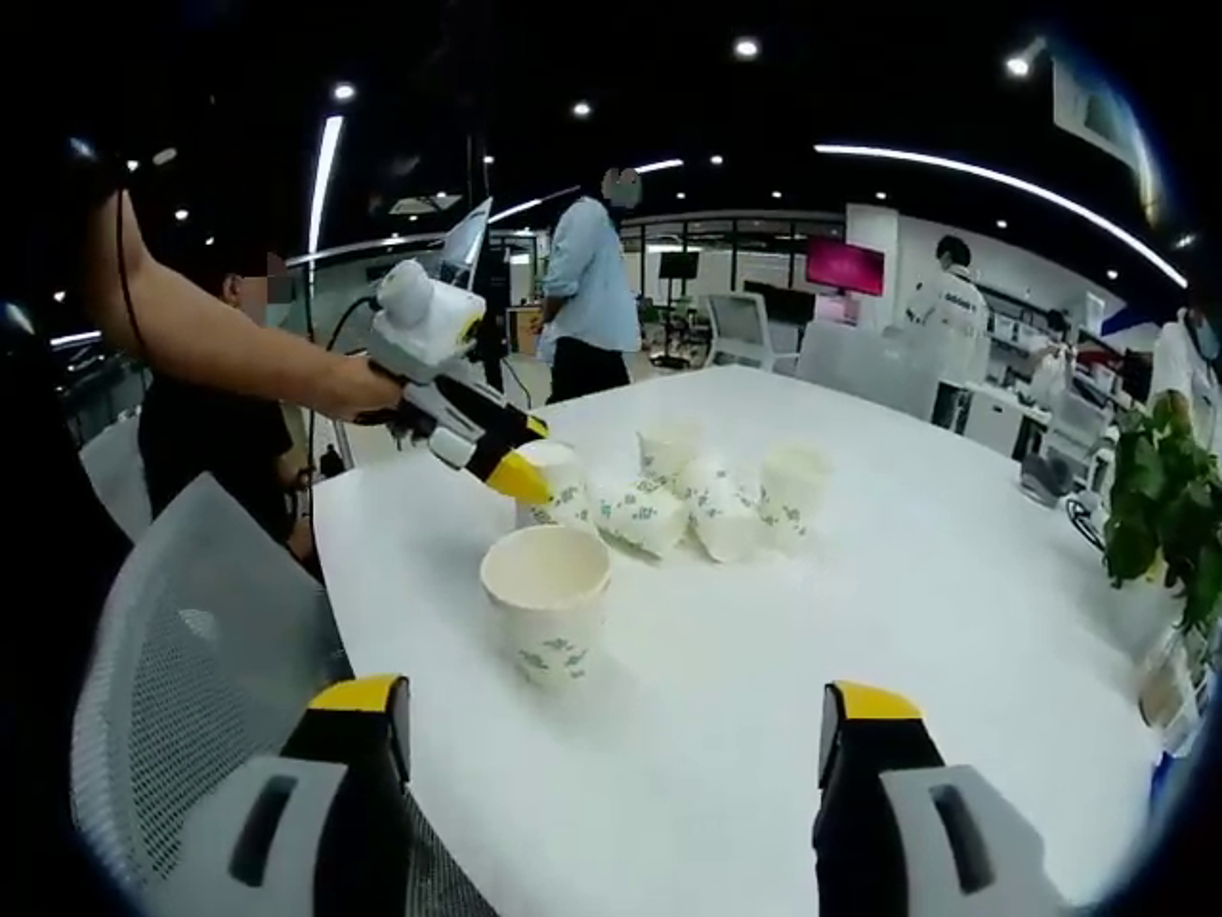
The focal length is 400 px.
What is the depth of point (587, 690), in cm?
24.4
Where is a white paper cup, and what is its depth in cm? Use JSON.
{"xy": [545, 577], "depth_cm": 24.1}
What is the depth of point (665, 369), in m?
4.497
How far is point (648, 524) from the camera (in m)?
0.341
